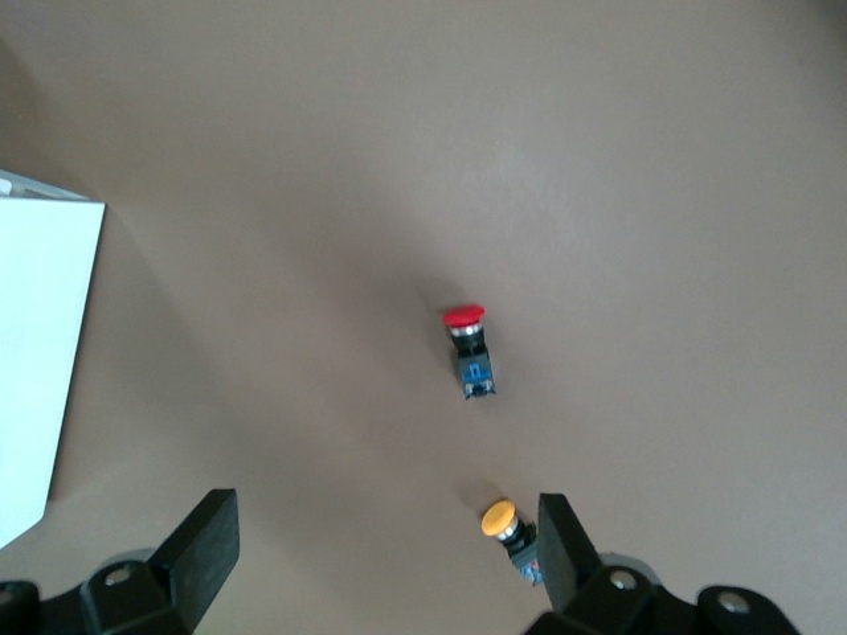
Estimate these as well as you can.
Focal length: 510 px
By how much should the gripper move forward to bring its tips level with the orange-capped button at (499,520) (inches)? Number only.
12.2
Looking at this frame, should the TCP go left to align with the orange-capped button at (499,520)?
no
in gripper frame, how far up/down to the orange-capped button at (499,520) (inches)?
down 6.7
